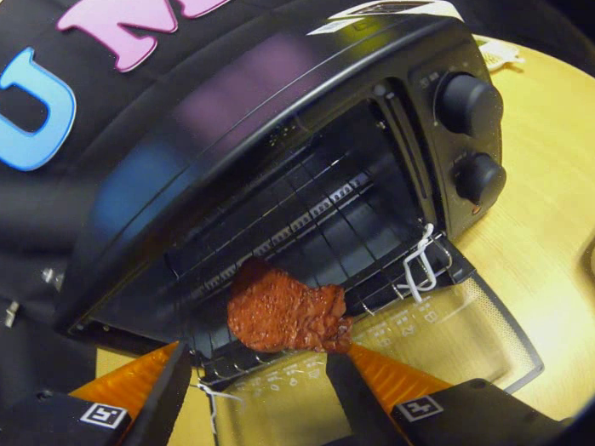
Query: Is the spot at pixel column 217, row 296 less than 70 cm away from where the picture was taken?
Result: yes
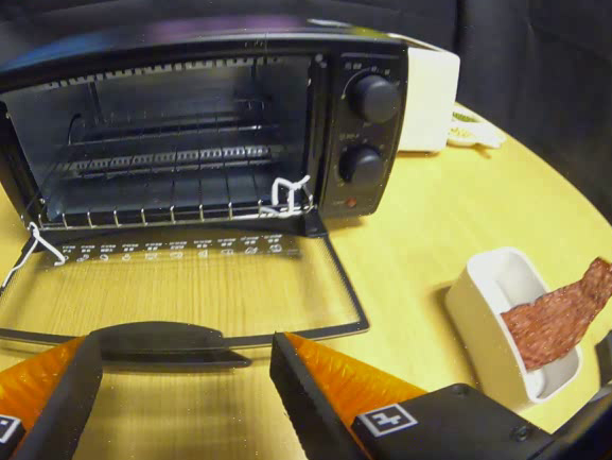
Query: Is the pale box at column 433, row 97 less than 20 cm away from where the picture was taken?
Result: no
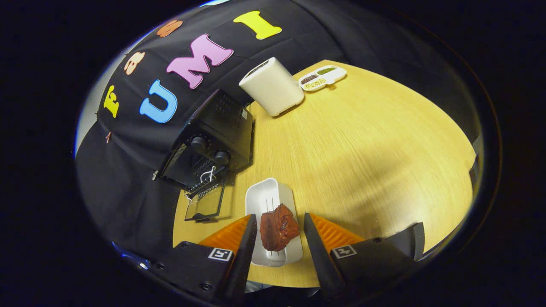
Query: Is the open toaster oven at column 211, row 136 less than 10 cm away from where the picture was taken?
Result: no
